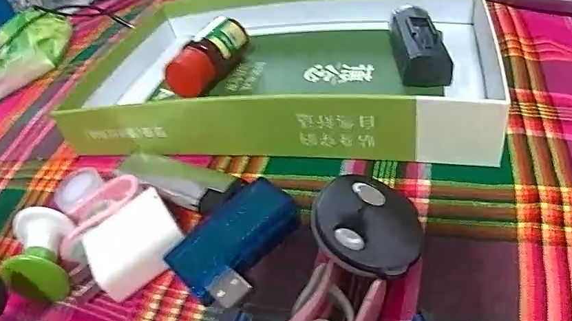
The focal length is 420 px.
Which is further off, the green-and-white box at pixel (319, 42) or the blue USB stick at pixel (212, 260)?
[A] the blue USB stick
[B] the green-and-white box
[B] the green-and-white box
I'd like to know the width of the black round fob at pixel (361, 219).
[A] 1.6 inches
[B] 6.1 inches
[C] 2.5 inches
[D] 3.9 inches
[A] 1.6 inches
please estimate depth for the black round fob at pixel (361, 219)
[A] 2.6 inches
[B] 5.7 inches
[B] 5.7 inches
